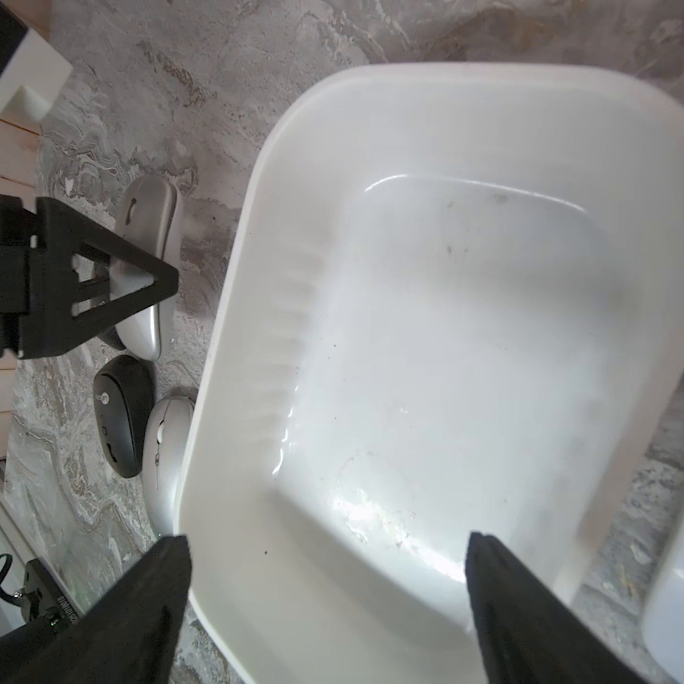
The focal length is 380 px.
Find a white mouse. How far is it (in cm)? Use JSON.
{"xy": [171, 416], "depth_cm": 28.2}
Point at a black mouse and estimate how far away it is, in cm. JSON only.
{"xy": [122, 381], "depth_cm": 31.0}
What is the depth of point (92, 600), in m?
0.383
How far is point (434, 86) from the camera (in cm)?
13.2
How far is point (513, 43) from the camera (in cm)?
17.4
